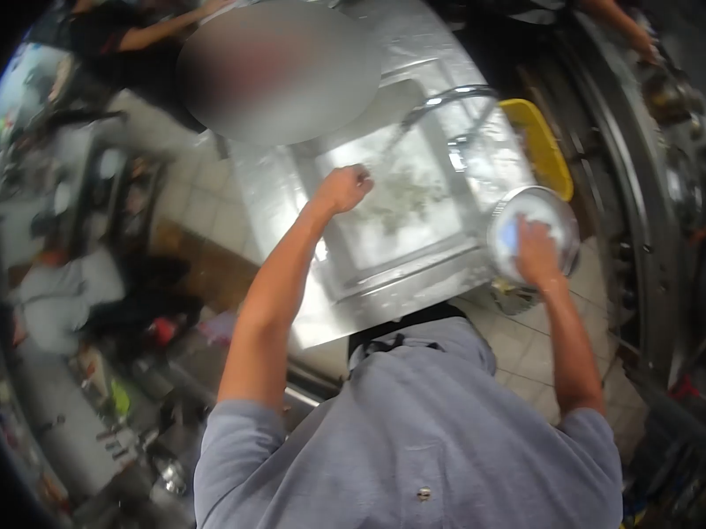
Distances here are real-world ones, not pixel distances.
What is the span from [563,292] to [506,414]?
0.753 ft

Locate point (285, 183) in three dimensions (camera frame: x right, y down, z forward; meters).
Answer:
(-0.164, -0.191, 0.614)

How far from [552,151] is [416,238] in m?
0.608

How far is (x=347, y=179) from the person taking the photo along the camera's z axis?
1.593ft

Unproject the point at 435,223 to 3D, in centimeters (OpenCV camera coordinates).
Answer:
(25.3, -12.6, 80.8)

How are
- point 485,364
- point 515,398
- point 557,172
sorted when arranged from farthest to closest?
point 557,172 → point 485,364 → point 515,398

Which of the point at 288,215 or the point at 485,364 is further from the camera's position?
the point at 288,215

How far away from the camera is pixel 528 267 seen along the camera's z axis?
40.5 cm

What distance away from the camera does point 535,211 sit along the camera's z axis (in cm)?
44.3

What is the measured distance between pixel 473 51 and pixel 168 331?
2462 millimetres

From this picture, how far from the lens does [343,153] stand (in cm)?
82.1

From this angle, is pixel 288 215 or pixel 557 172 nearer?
pixel 288 215

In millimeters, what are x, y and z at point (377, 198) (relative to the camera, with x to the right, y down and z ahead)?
(76, -205, 832)

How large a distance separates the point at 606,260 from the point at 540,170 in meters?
0.846

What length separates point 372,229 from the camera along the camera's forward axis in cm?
85.8

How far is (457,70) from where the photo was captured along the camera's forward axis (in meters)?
0.498

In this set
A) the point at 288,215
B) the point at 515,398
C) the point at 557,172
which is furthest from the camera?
the point at 557,172

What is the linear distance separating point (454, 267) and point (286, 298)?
0.380m

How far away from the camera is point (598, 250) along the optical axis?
3.671 feet

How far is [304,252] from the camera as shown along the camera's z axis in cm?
40.5

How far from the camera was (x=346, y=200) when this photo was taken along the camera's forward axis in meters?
0.473

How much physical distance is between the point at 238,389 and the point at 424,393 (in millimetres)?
228
